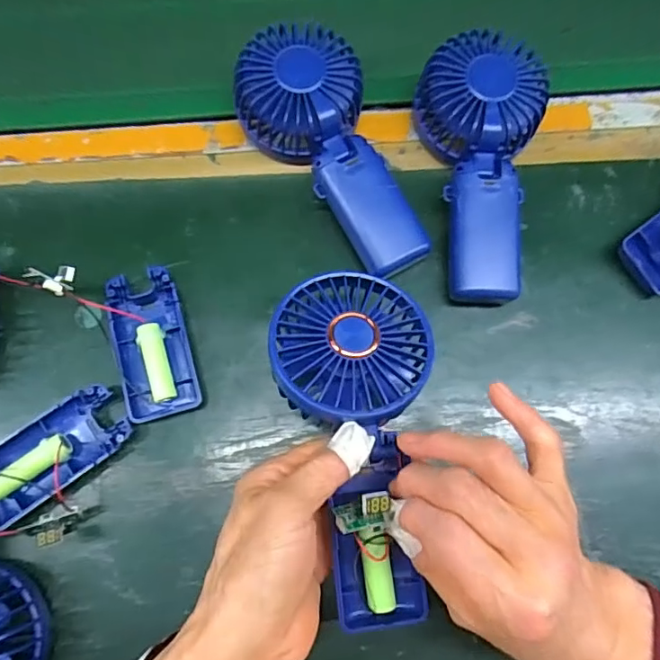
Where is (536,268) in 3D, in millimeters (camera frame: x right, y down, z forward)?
(140, -42, 358)

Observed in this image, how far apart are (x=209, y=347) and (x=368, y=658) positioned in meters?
0.20

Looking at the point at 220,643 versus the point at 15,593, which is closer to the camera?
the point at 220,643

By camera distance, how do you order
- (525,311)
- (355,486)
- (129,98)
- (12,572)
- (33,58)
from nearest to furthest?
(355,486), (12,572), (525,311), (33,58), (129,98)

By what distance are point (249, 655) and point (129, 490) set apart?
14.4 cm

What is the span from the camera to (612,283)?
1.183 feet

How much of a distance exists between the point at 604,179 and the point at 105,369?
367 millimetres

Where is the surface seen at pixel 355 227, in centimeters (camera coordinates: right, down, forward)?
(1.6, -6.6, 33.6)

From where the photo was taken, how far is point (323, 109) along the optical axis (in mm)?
332

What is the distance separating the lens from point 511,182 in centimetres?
33.5

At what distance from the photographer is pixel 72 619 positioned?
301 mm

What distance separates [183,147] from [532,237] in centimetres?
25.2

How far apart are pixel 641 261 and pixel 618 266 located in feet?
0.05

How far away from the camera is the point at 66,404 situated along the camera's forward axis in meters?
0.32

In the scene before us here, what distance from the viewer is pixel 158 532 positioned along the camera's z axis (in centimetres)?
31.0

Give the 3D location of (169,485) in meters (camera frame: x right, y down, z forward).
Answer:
(-0.096, 0.093, 0.316)

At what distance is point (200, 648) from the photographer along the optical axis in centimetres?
20.6

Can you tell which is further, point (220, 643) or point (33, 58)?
point (33, 58)

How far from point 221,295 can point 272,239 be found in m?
0.05

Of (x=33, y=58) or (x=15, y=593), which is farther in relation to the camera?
(x=33, y=58)

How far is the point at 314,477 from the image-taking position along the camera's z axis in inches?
9.35

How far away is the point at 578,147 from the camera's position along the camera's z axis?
38.0 cm

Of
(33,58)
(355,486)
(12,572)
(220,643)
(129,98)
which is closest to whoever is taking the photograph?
(220,643)
